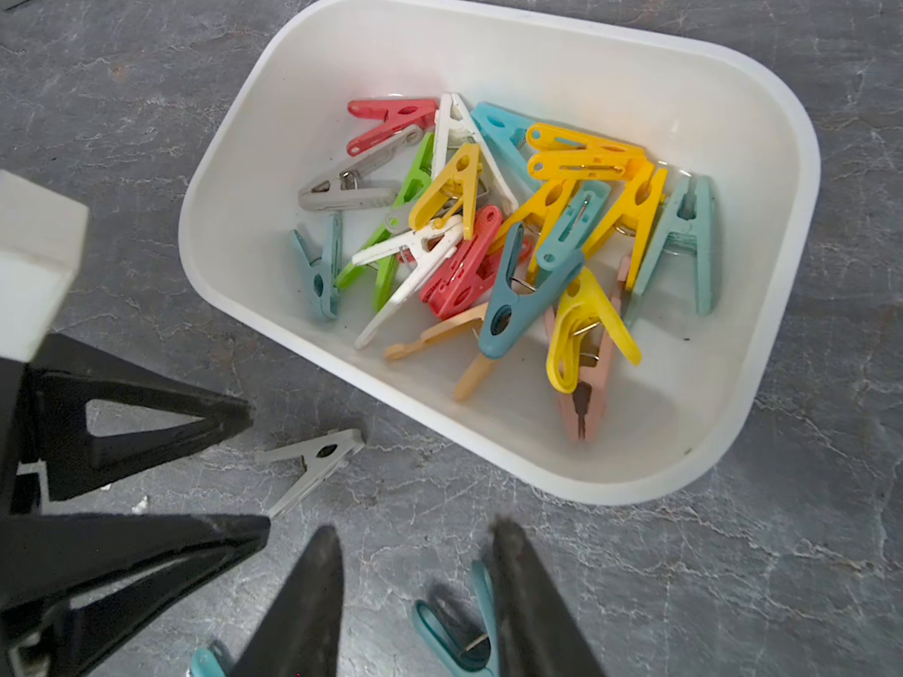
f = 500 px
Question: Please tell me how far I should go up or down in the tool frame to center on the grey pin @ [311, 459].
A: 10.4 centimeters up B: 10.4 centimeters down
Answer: B: 10.4 centimeters down

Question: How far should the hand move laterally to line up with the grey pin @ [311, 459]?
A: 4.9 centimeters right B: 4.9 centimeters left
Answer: B: 4.9 centimeters left

